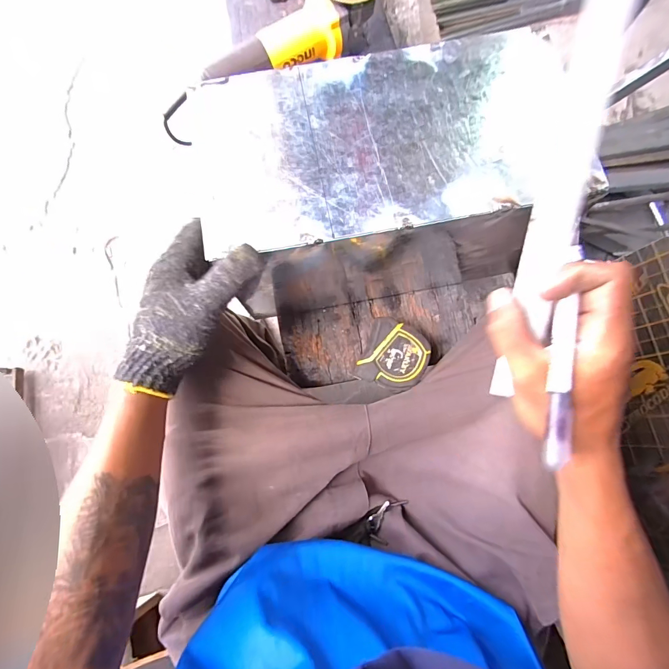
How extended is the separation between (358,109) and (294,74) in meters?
0.070

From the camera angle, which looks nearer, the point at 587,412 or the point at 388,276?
the point at 587,412

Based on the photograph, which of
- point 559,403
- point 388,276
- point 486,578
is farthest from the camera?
point 388,276

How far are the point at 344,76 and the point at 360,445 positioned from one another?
1.181 feet

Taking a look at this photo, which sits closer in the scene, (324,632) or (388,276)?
(324,632)

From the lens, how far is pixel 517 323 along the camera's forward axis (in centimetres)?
25.8

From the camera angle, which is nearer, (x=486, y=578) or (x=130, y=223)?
(x=486, y=578)

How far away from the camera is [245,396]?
38.9 centimetres

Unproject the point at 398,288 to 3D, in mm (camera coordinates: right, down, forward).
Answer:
(85, -62, 499)

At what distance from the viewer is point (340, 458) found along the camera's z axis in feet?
1.312

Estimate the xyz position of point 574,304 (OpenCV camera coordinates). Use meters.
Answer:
(0.156, -0.020, 0.244)

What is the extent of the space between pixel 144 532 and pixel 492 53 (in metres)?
0.513

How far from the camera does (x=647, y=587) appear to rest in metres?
0.249

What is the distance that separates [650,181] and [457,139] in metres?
1.312

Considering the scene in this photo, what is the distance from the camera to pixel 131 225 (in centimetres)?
99.7

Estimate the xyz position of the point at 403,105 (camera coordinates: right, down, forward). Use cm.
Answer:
(6.3, -20.7, 34.0)

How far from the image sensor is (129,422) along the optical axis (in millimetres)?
287

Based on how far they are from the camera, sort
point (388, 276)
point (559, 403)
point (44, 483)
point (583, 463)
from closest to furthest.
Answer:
point (559, 403)
point (583, 463)
point (388, 276)
point (44, 483)

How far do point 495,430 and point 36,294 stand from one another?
1.099m

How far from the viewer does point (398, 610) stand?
0.334m

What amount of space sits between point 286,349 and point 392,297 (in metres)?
0.154

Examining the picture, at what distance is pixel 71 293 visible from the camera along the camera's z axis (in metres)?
0.947

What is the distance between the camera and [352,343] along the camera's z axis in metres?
0.480
